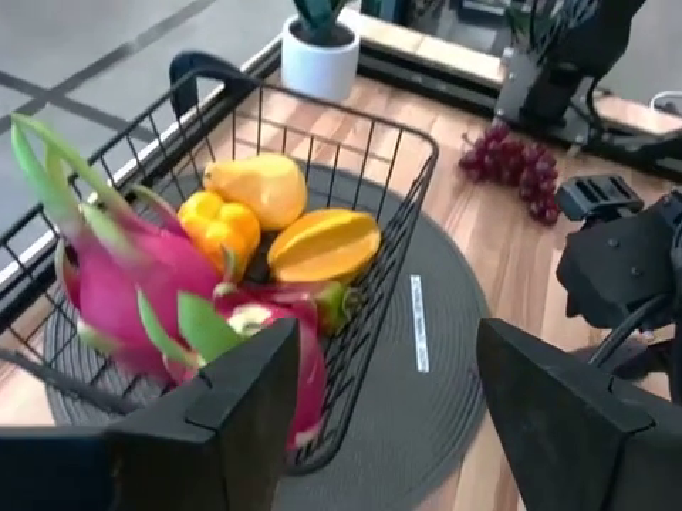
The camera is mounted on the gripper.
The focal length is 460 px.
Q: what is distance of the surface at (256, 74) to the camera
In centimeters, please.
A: 59.7 centimeters
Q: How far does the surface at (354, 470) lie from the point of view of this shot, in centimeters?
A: 32.1 centimeters
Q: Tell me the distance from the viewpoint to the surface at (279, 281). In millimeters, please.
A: 370 millimeters
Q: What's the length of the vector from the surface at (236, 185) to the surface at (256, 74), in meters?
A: 0.284 meters
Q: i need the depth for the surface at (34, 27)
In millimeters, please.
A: 2138 millimeters
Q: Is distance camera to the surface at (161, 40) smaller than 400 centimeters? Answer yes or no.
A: yes
